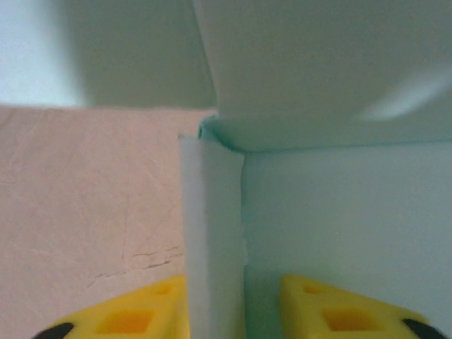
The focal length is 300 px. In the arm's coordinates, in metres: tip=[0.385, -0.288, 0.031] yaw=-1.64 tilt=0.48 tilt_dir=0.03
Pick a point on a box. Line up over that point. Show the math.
Box: at (334, 171)
Where the gripper would land: (236, 287)
Gap right in the picture: about 0.031 m
Gap up in the picture: about 0.036 m
Picture right, in the arm's axes = (cos(yaw), sin(yaw)) = (cos(-1.64), sin(-1.64)) = (-0.069, -0.998)
Picture up, in the arm's axes = (-sin(yaw), cos(yaw)) = (0.998, -0.069)
Move = gap right * picture right + gap up * picture up = 0.031 * (-0.069, -0.998) + 0.036 * (0.998, -0.069) = (0.034, -0.033) m
Target = tip + move = (0.385, -0.288) + (0.034, -0.033) = (0.419, -0.321) m
Distance to move = sqrt(0.034^2 + (-0.033)^2) = 0.047 m
Already lined up (within 0.02 m)? 0.047 >= 0.02, so no
